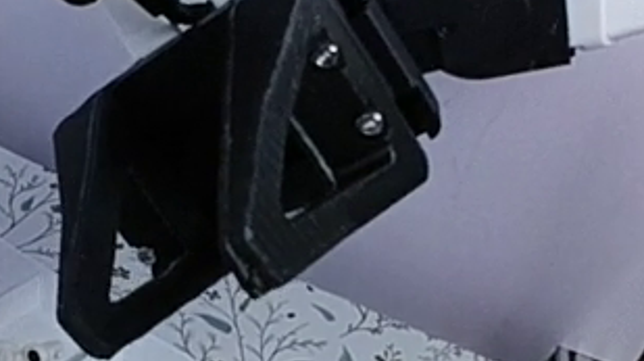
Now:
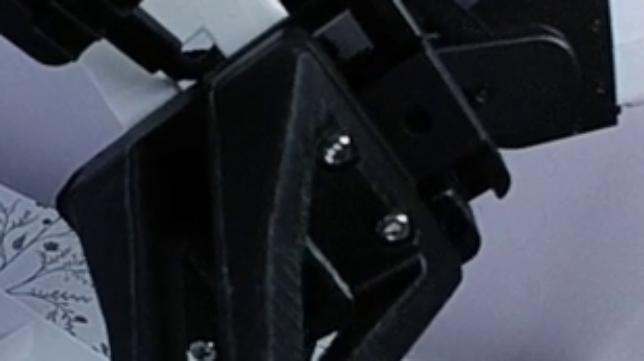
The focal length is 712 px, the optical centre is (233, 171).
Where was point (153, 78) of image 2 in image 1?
[157, 22]
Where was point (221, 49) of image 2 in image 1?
[214, 2]
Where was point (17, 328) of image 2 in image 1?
[26, 281]
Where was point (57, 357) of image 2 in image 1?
hidden
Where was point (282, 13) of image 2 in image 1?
out of view
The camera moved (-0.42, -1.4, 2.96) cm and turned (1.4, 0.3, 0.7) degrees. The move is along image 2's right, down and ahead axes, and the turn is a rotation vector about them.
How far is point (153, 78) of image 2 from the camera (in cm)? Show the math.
Match in image 1: (157, 22)
Lens distortion: small
With the camera's turn undone = (157, 22) rotated by (-1.4, -0.3, -0.7) degrees = (152, 41)
Shift in y = 41 − 78 = -37 px
Pixels from centre = 41 − 171 = -130 px
Depth = (focal length × move down − pixels from centre × move ahead) ÷ shift = (712 × (-1.4) − (-130) × 2.96) ÷ (-37) = (-996.8 − (-384.8)) ÷ (-37) = -612 ÷ (-37) = 16.5 cm
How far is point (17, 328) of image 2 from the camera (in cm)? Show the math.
Match in image 1: (26, 281)
Lens distortion: too large to triangulate
Depth ≈ 46.7 cm
